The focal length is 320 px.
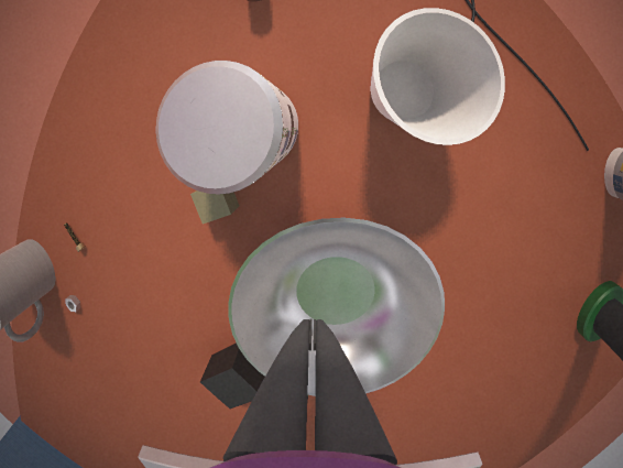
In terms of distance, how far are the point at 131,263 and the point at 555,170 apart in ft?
1.517

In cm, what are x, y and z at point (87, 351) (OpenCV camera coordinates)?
(-33.0, 17.3, 36.4)

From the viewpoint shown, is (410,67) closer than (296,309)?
Yes

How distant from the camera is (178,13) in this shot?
22.3 centimetres

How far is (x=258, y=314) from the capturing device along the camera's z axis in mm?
288

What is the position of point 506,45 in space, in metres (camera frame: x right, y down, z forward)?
(0.179, -0.174, 0.217)

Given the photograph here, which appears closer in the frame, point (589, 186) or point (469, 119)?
point (469, 119)

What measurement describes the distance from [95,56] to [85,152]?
0.333 feet

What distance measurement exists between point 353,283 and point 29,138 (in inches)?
65.78

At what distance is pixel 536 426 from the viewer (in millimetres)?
396

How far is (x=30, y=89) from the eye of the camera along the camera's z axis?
973mm

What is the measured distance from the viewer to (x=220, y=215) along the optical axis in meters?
0.257

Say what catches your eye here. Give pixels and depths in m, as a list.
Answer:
- cube (214, 205): 0.254 m
- nut (73, 303): 0.322 m
- bowl (341, 290): 0.303 m
- can (223, 127): 0.155 m
- cup (437, 76): 0.221 m
- bolt (74, 238): 0.294 m

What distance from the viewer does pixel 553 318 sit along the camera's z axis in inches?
12.41

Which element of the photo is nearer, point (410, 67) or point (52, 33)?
point (410, 67)

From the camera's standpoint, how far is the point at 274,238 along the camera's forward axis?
23.0 centimetres

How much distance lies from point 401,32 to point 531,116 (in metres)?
0.175

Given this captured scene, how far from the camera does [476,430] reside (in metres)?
0.388
